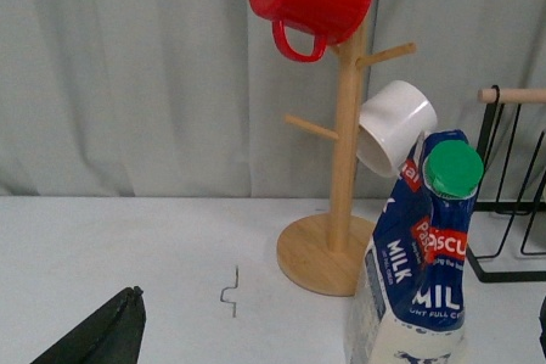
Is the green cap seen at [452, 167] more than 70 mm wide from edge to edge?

No.

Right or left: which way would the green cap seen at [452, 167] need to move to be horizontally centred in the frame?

Left.

